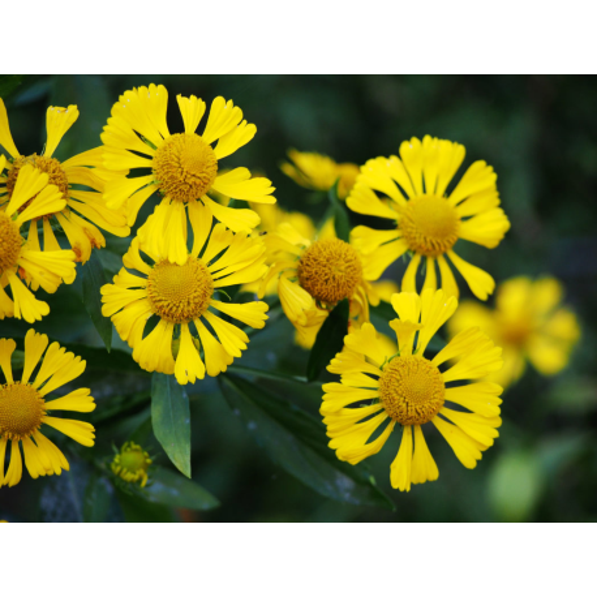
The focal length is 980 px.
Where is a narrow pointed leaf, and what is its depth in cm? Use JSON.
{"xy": [171, 420], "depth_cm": 24.3}
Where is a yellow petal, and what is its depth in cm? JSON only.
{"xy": [403, 463], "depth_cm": 25.3}
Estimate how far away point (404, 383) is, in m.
0.254
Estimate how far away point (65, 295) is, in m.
0.296
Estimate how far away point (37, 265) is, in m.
0.232
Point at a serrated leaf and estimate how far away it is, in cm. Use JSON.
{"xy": [300, 445], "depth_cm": 27.8}
